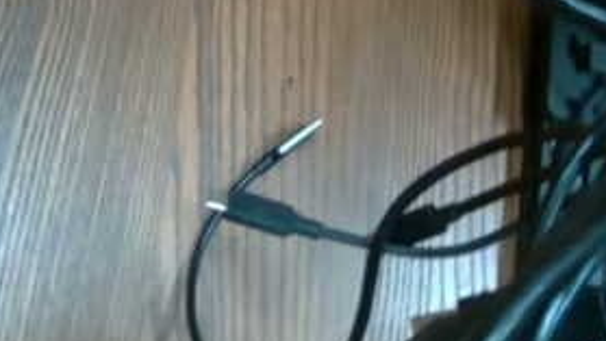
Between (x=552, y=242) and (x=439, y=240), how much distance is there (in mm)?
272

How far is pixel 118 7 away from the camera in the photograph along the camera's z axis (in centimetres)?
36.7

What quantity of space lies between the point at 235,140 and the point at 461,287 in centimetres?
15.2

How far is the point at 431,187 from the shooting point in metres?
0.402

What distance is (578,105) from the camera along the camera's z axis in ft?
1.363

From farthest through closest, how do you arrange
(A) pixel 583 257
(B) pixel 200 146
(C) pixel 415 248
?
(C) pixel 415 248 > (B) pixel 200 146 > (A) pixel 583 257

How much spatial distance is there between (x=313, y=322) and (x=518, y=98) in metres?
0.187

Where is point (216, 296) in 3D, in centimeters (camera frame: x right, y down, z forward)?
(-4.4, 6.4, 35.5)

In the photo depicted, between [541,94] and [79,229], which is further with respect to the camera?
[541,94]

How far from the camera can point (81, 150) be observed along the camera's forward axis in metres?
0.348

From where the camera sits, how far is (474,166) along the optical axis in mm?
416

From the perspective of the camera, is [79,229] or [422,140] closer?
[79,229]

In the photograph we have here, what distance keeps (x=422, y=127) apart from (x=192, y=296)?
0.163 m

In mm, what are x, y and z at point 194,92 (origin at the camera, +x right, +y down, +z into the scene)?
(-56, -40, 371)

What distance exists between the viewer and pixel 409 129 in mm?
407

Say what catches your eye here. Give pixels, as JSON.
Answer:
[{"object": "cables", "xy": [561, 287]}]

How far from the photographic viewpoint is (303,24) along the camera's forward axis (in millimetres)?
398

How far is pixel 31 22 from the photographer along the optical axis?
0.352 metres
